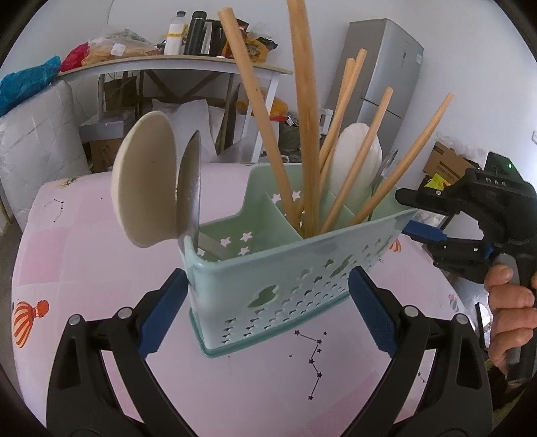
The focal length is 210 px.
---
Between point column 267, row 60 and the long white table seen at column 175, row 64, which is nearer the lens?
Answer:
long white table seen at column 175, row 64
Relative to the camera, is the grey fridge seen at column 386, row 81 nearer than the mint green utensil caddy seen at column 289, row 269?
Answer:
No
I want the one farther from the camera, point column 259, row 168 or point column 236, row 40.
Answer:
point column 259, row 168
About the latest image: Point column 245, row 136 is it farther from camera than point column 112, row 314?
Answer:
Yes
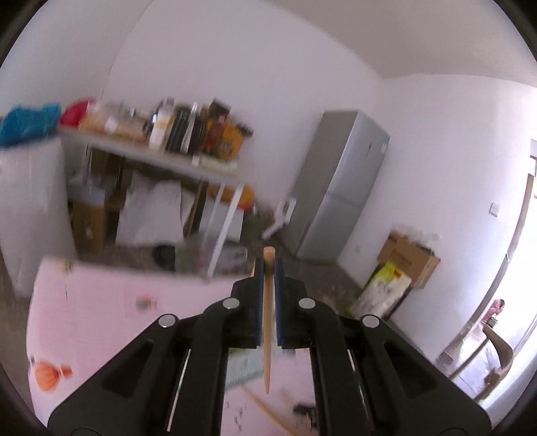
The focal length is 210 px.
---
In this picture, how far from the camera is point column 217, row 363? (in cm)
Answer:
5.1
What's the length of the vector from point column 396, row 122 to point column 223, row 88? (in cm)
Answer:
202.7
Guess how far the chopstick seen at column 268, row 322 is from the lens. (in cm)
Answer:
11.8
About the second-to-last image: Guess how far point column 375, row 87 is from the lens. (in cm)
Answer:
137.8
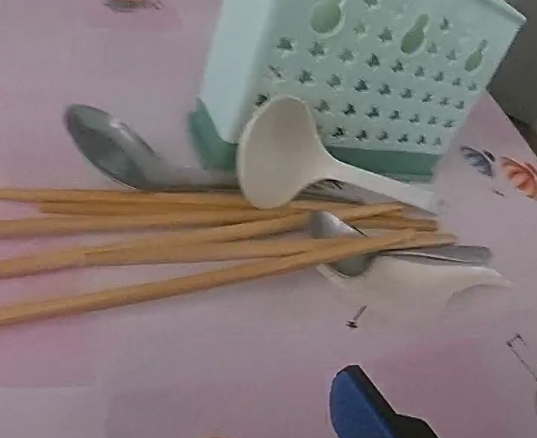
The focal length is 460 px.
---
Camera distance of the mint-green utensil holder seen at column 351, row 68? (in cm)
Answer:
22.0
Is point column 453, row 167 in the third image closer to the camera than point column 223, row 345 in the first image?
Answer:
No
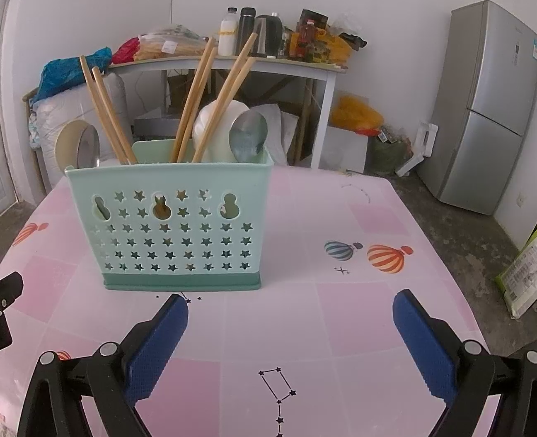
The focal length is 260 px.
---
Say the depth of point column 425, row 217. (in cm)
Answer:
142.8
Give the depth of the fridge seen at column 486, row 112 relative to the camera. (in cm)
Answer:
112.9
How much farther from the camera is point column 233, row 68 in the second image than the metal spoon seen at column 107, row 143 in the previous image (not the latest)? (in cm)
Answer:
154.2
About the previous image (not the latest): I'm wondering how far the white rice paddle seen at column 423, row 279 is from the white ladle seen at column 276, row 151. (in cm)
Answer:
10.9
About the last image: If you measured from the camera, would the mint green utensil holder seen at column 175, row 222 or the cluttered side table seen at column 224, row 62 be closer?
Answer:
mint green utensil holder
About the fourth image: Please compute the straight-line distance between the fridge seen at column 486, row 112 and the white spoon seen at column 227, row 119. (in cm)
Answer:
185.5
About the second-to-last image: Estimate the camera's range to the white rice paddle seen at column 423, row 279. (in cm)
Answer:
25.1
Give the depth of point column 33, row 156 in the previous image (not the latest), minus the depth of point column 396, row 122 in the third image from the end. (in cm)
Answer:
-177.4
